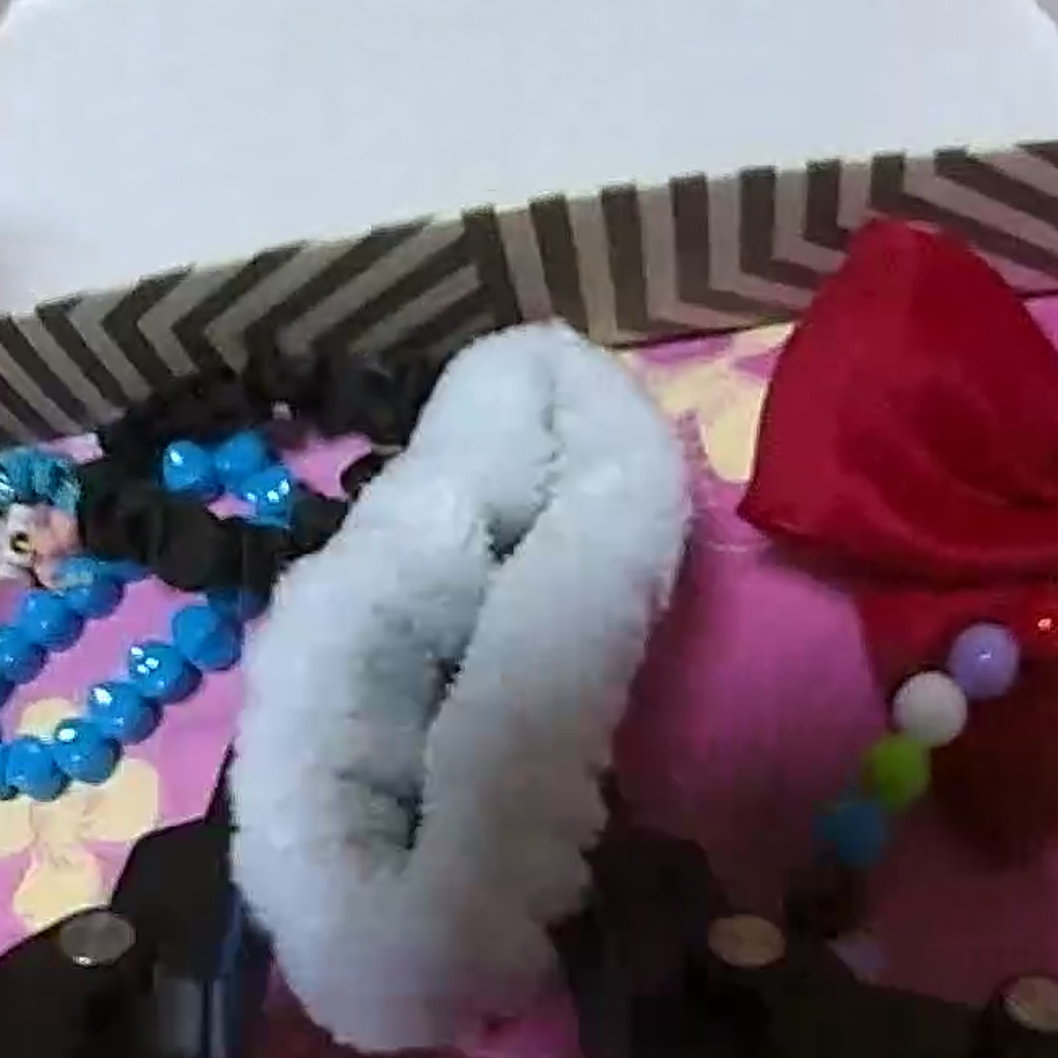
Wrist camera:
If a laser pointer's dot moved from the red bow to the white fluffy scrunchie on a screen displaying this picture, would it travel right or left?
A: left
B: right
A
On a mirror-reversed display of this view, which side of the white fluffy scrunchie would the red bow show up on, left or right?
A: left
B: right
A
